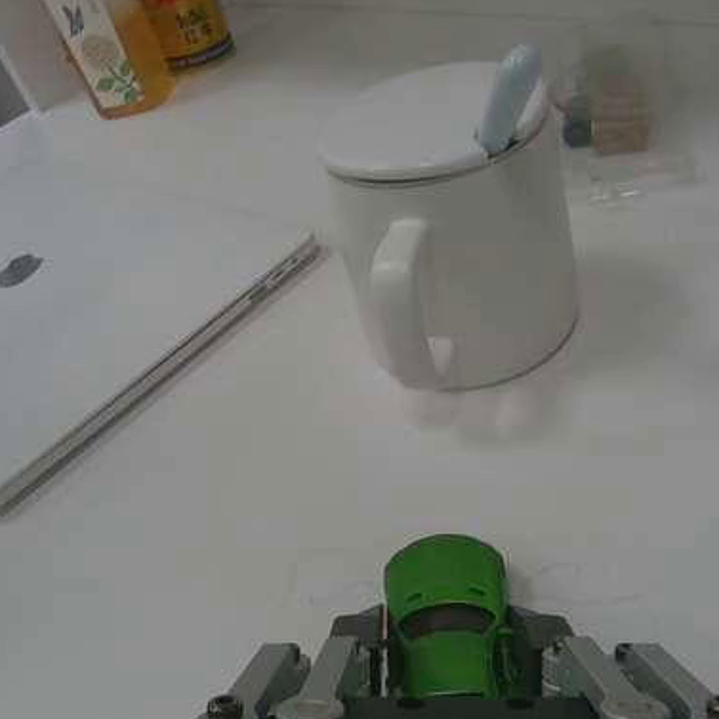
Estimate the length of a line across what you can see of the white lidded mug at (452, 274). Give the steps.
Real size ≈ 12.1 cm
Edge pixels: (427, 67), (467, 389)
Size in the image = √((467 − 427)² + (389 − 67)²) = 324 px
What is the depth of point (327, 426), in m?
0.302
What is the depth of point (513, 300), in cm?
27.3
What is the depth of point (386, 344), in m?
0.251
